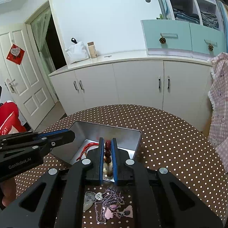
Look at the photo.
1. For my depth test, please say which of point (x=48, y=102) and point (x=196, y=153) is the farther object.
point (x=48, y=102)
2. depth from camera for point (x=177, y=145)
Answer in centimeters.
19.9
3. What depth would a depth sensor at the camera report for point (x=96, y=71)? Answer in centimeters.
82.5
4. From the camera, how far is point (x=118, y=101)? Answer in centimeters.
94.8
